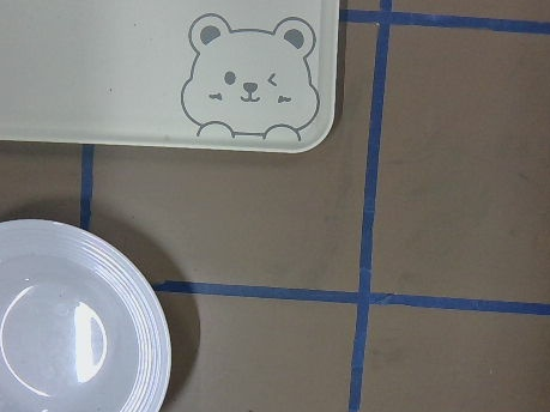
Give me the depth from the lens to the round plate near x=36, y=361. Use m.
About 0.494 m
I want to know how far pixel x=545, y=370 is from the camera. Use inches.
About 18.7 in
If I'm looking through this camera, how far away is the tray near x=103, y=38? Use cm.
About 47.7 cm
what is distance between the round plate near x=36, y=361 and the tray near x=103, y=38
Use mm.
About 282 mm
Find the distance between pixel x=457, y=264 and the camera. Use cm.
About 47.4 cm
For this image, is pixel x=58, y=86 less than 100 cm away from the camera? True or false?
True
